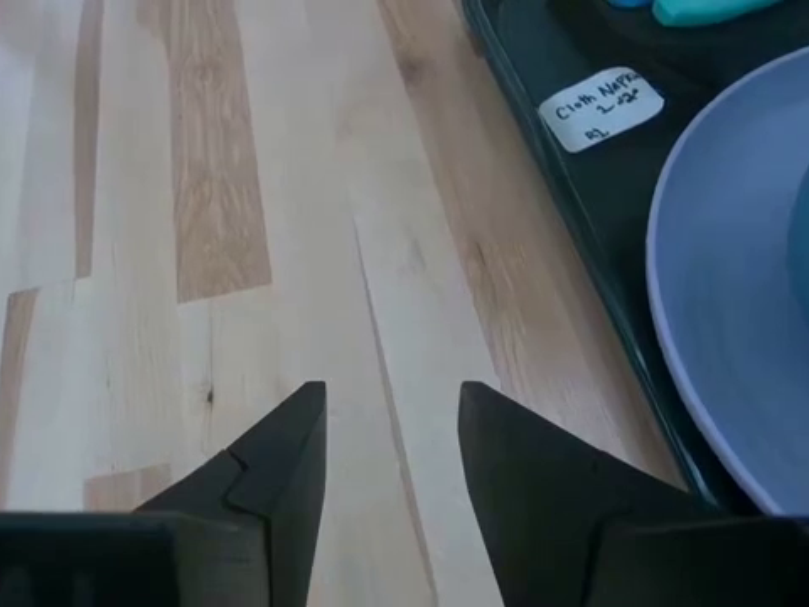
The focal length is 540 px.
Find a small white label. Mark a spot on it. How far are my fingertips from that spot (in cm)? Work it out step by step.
Where the fingertips would meet: pixel (401, 402), depth ~ 10.9 cm
Small white label: pixel (602, 107), depth ~ 26.3 cm
Ahead = object depth - fingertip depth = 26.3 - 10.9 = 15.4 cm
Right of the fingertips ~ 11.4 cm
Down from the fingertips ~ -11.9 cm
Total distance = sqrt(ahead**2 + right**2 + down**2) = sqrt(15.4**2 + 11.4**2 + (-11.9)**2) = 22.6 cm
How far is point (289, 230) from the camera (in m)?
0.270
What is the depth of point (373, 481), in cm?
20.8
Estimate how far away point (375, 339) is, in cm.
23.6
